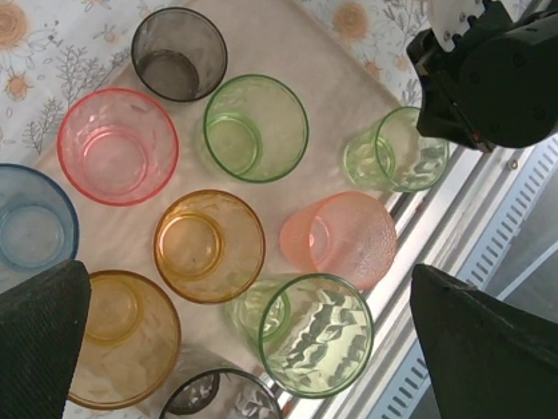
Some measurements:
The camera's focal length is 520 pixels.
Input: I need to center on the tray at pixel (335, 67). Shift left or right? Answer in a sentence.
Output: I'm going with right.
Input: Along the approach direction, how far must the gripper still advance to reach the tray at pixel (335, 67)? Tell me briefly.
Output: Close to 35.8 cm.
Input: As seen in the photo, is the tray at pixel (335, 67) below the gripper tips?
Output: No.
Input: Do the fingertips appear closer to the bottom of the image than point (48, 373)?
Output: No.
